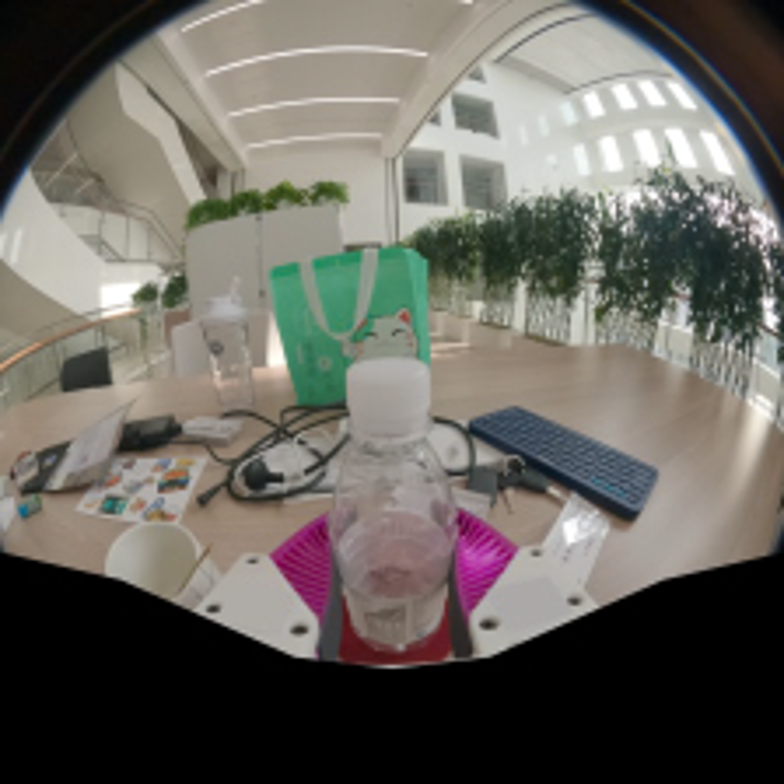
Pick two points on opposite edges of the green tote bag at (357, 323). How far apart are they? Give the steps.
Real span ≈ 24.2 cm
Endpoints: (280, 339), (424, 310)
Span in pixels = sqrt((424 - 280)^2 + (339 - 310)^2) = 147 px
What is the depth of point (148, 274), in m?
3.593
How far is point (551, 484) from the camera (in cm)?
29.1
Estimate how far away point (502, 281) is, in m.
2.919
